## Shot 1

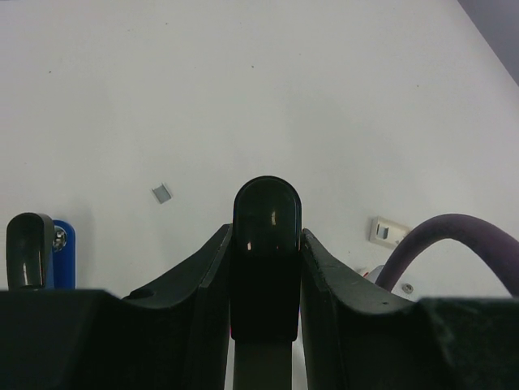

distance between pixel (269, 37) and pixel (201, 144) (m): 0.21
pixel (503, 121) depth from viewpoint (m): 0.49
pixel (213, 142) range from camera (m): 0.38
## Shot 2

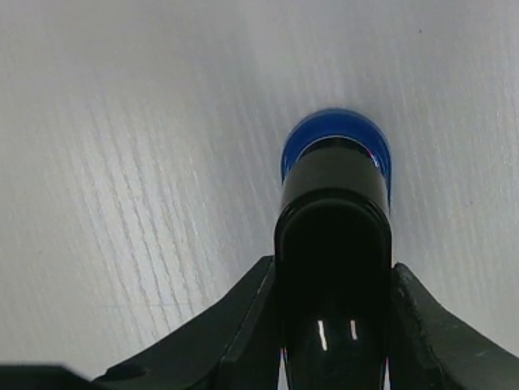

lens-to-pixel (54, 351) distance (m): 0.21
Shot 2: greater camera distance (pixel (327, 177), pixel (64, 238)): pixel (64, 238)
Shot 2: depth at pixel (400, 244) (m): 0.18
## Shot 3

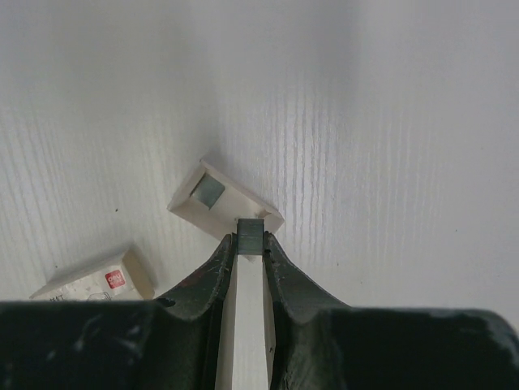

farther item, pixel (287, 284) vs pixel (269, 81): pixel (269, 81)
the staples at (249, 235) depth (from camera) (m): 0.15
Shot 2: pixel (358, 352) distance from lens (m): 0.13
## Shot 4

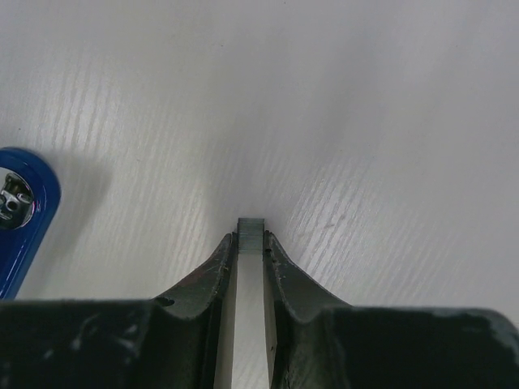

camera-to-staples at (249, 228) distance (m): 0.15
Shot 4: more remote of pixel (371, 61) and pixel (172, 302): pixel (371, 61)
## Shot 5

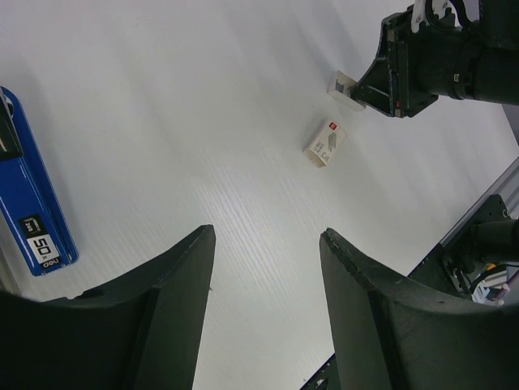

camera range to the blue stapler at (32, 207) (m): 0.22
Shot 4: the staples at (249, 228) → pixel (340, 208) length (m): 0.04
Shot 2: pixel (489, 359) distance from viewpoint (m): 0.08
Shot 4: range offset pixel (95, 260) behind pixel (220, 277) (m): 0.06
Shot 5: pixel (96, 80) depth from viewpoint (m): 0.28
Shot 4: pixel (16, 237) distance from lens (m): 0.14
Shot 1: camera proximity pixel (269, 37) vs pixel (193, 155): pixel (193, 155)
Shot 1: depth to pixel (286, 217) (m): 0.12
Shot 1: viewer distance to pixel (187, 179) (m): 0.36
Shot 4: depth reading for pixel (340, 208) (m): 0.15
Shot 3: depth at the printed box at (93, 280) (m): 0.16
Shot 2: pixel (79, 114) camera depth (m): 0.19
